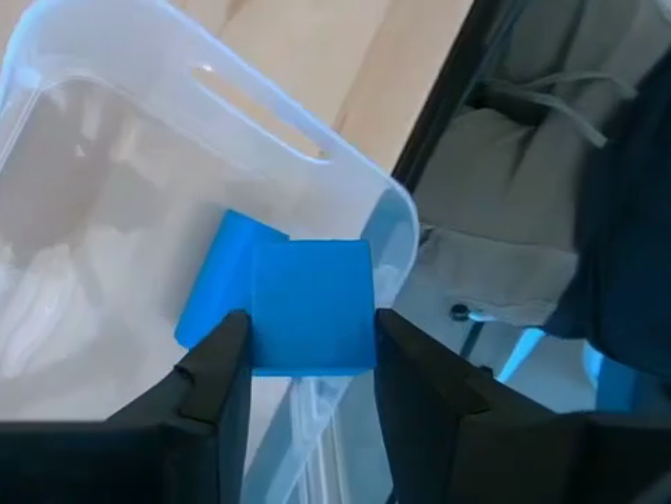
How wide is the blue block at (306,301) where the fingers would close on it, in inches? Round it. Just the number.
1
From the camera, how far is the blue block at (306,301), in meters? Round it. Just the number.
0.11
